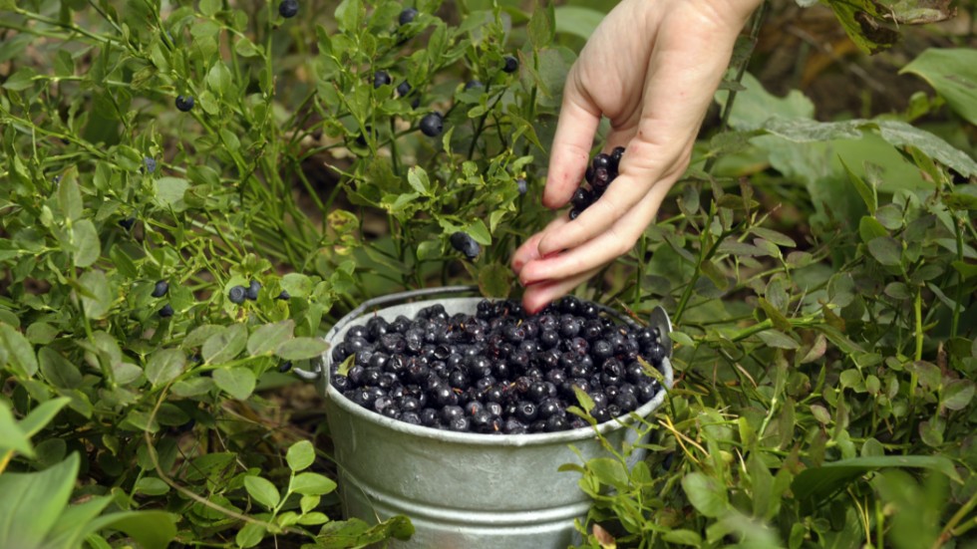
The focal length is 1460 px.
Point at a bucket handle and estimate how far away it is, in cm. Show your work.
Position in the image: (428, 292)
Edge pixels: (326, 334), (667, 313)
Size in pixels = sqrt((667 - 326)^2 + (334 - 313)^2) = 342 px
Real size ≈ 16.1 cm
Distance from the camera = focal length * real size / size in pixels = 1460 * 16.1 / 342 = 68.7 cm
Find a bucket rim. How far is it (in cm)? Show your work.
Position in the image: (485, 437)
Edge pixels: (323, 390), (661, 402)
Size in pixels = sqrt((661 - 323)^2 + (402 - 390)^2) = 338 px
Real size ≈ 14.0 cm
Distance from the camera = focal length * real size / size in pixels = 1460 * 14.0 / 338 = 60.5 cm
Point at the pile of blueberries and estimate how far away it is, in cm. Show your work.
Position in the image: (497, 366)
Edge pixels: (330, 369), (659, 366)
Size in pixels = sqrt((659 - 330)^2 + (369 - 366)^2) = 329 px
Real size ≈ 14.7 cm
Distance from the camera = focal length * real size / size in pixels = 1460 * 14.7 / 329 = 65.2 cm
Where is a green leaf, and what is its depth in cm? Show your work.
Position in the image: (854, 469)
Edge pixels: (791, 487), (952, 461)
Size in pixels = sqrt((952 - 791)^2 + (487 - 461)^2) = 163 px
Real size ≈ 6.3 cm
Distance from the camera = focal length * real size / size in pixels = 1460 * 6.3 / 163 = 56.4 cm
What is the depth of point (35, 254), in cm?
61.4
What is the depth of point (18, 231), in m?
0.614
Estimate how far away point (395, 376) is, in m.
0.649
